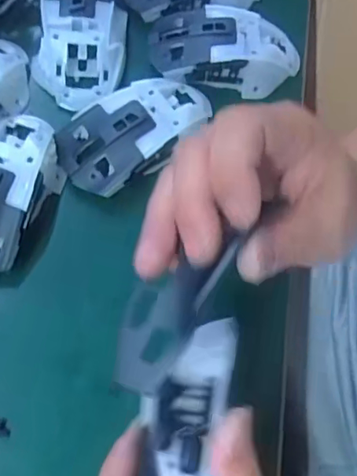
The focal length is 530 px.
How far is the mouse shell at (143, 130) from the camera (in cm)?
36.3
